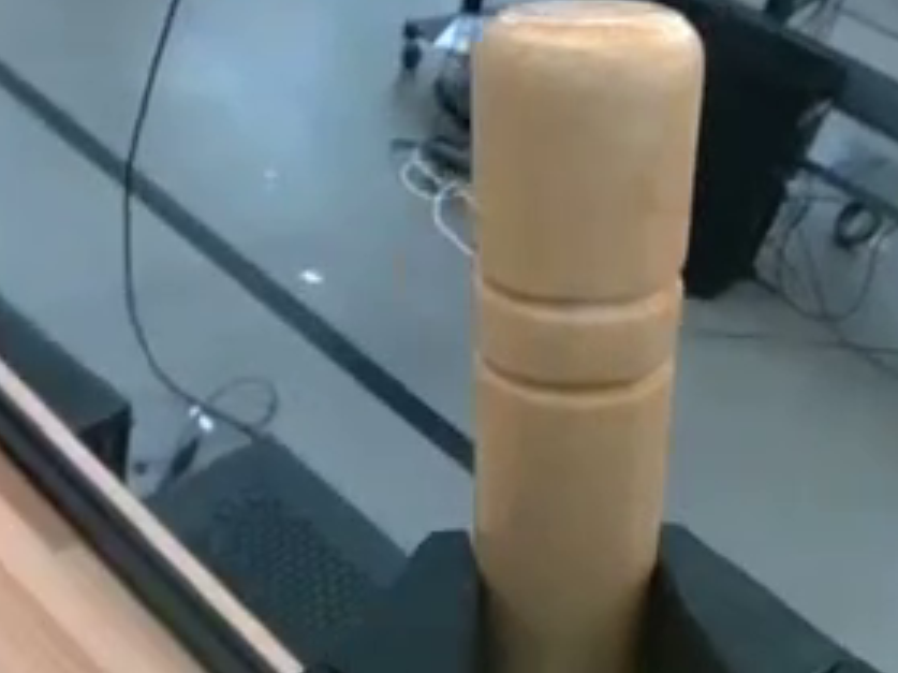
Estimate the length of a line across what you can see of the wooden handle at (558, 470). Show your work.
Real size ≈ 1.6 cm
Opposite edges: (477, 470), (664, 470)
Size in pixels = 664 − 477 = 187 px
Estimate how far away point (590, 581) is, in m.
0.091
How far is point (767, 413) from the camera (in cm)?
229.5
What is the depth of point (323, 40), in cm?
325.0
